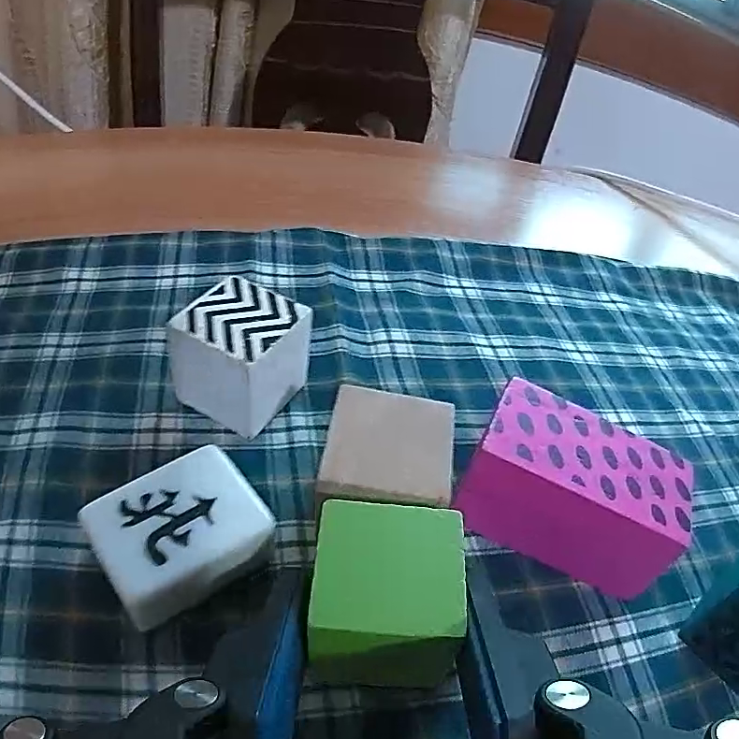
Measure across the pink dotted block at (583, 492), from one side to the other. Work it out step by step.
Real size ~ 4.3 cm
Edge pixels: (547, 567), (616, 426)
Size in pixels = sqrt((616 - 547)**2 + (567 - 426)**2) = 157 px
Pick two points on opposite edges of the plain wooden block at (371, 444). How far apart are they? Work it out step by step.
Real size ~ 3.0 cm
Edge pixels: (326, 442), (454, 449)
Size in pixels = sqrt((454 - 326)**2 + (449 - 442)**2) = 128 px
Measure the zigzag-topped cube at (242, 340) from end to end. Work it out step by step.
Real size ~ 4.1 cm
Edge pixels: (202, 414), (271, 290)
Size in pixels = sqrt((271 - 202)**2 + (414 - 290)**2) = 142 px
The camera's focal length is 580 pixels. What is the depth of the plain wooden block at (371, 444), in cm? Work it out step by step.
Depth = focal length * real size / size in pixels = 580 * 3.0 / 128 = 13.6 cm
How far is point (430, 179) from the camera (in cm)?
31.6
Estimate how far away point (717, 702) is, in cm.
13.0
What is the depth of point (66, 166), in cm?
26.7
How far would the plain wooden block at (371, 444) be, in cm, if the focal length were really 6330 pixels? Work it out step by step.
Depth = focal length * real size / size in pixels = 6330 * 3.0 / 128 = 148.4 cm
